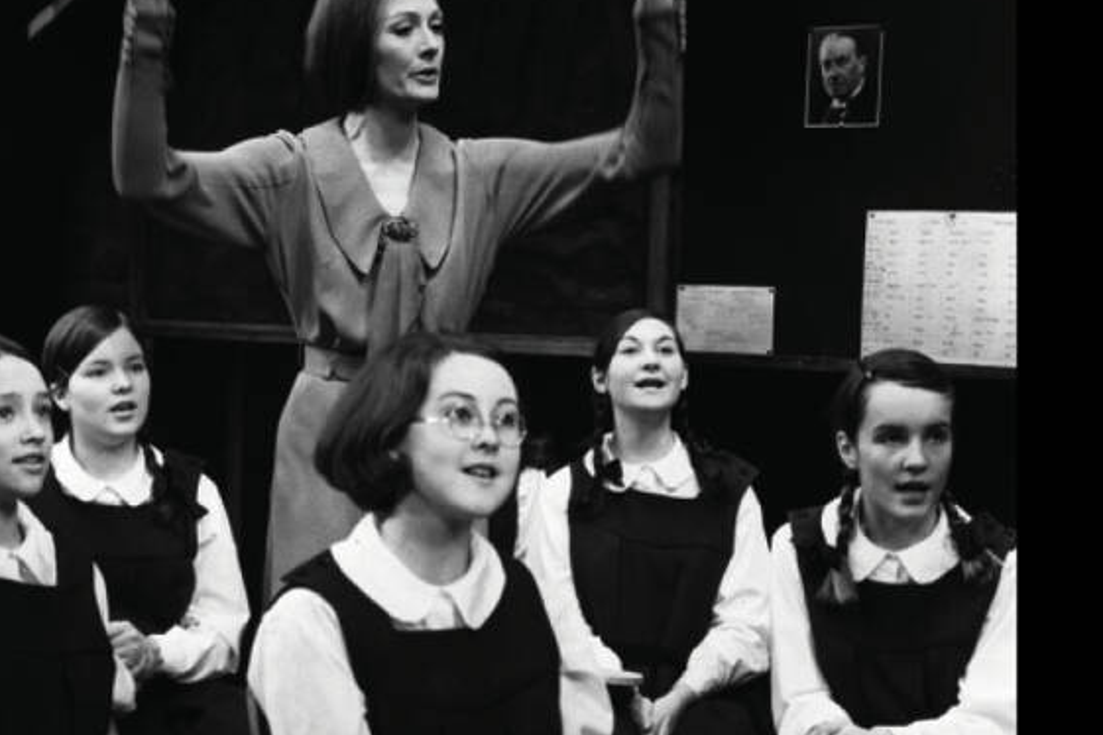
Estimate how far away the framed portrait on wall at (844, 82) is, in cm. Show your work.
Endpoints: (844, 26), (844, 128)
Physical size ≈ 16.6 cm
Size in pixels = 128 − 26 = 102 px
Focal length ≈ 1830 px
Depth = focal length × physical size ÷ size in pixels = 1830 × 16.6 ÷ 102 = 297.8 cm
